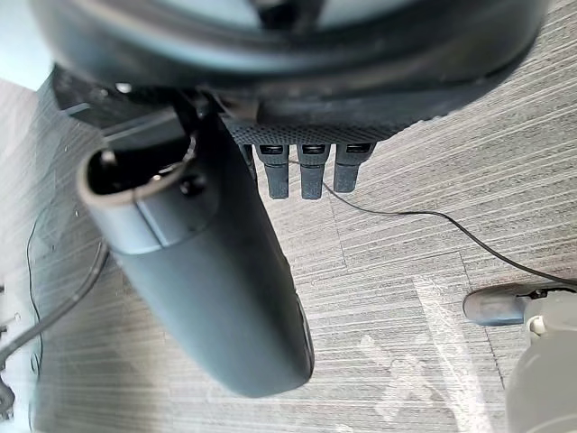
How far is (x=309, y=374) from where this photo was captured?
0.084 meters

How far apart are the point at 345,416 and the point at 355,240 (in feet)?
1.414

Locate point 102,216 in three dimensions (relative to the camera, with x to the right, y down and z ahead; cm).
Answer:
(-3.3, -0.1, 4.8)

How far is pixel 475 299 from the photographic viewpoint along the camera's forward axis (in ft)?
1.768

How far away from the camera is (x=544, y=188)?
0.504 metres

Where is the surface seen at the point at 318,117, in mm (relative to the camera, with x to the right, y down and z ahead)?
(6, -23, 61)

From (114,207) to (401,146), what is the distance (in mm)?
690

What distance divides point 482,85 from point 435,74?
0.47 inches

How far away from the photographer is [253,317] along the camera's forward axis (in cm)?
6.2

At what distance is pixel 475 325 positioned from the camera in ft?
1.779

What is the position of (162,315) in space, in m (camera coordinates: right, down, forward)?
(-0.029, 0.021, 0.061)

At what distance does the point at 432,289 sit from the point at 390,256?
0.109 meters

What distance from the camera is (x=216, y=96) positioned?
0.053 meters

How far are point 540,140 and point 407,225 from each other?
11.38 inches

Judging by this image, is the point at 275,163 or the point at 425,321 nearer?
the point at 275,163

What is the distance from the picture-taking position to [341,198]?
0.723 m

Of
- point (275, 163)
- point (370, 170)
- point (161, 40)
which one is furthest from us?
point (370, 170)

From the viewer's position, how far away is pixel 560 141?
1.627 feet

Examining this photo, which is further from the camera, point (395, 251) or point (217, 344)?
point (395, 251)

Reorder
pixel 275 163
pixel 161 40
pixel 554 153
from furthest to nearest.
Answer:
pixel 554 153 > pixel 275 163 > pixel 161 40

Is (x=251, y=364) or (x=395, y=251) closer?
(x=251, y=364)

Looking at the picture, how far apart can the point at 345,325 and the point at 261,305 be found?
2.249 ft

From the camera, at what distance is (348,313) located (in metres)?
0.686
